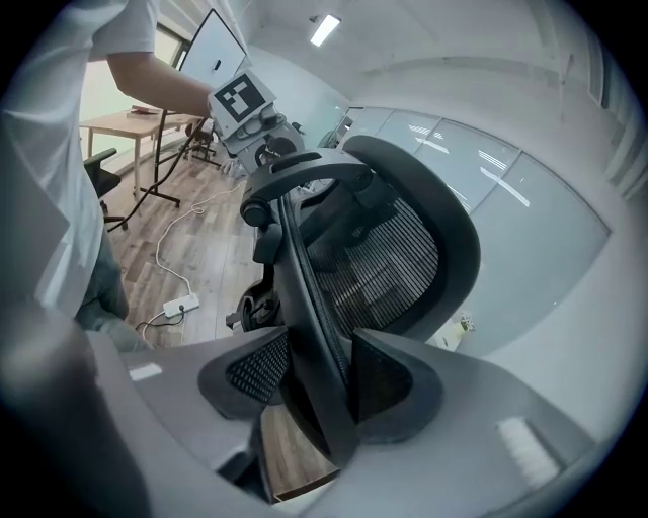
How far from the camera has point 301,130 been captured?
3.487 metres

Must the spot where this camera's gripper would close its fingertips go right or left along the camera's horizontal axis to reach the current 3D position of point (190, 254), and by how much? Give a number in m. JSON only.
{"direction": "left", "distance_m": 1.036}

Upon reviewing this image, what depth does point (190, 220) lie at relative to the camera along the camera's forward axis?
3.892 ft

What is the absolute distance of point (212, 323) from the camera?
2.651 ft

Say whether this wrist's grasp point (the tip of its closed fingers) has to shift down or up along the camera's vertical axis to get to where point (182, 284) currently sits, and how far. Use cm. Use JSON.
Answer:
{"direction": "down", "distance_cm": 14.4}

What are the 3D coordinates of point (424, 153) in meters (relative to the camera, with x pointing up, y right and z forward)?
(1.278, 1.268, 1.482)

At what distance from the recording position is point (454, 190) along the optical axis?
1.195 m

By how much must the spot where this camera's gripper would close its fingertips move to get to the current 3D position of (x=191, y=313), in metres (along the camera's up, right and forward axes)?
(-0.307, -0.817, 0.659)

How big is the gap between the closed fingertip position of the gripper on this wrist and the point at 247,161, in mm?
254

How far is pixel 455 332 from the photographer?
2.868 feet

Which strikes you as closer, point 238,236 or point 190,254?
point 190,254

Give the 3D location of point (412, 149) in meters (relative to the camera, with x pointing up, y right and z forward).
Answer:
(1.433, 1.207, 1.633)

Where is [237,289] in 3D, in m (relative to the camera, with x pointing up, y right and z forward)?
(-0.255, -0.643, 1.065)

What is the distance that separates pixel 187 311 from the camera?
0.752 m

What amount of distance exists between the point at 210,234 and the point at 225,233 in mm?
146

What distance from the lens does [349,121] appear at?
313.0 cm

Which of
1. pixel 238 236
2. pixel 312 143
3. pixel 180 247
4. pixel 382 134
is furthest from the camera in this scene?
pixel 312 143

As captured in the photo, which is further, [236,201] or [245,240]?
[236,201]

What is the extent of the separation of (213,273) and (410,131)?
2.929 meters

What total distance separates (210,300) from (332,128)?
16.161 ft

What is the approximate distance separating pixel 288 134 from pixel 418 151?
218.1 centimetres

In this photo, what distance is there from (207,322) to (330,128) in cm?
503.4

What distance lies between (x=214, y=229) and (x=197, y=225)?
0.163m

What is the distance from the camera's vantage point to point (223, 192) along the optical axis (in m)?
1.707

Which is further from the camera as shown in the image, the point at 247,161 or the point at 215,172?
the point at 215,172

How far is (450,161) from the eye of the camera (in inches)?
48.05

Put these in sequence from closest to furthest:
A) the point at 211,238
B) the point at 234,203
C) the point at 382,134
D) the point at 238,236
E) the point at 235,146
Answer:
the point at 235,146, the point at 211,238, the point at 238,236, the point at 234,203, the point at 382,134
